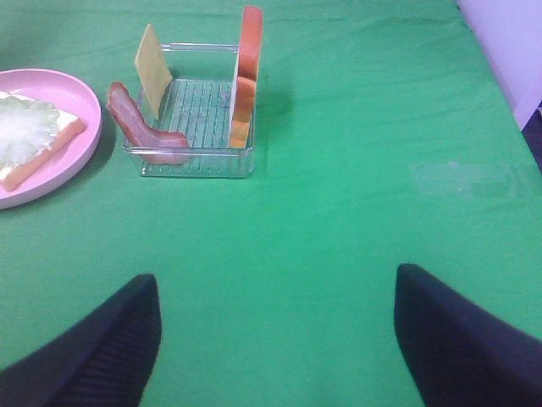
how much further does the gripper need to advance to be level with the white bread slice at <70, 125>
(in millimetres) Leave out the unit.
379
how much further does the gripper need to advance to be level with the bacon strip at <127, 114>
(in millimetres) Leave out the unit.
333
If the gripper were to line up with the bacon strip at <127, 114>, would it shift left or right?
left
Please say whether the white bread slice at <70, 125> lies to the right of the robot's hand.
Nope
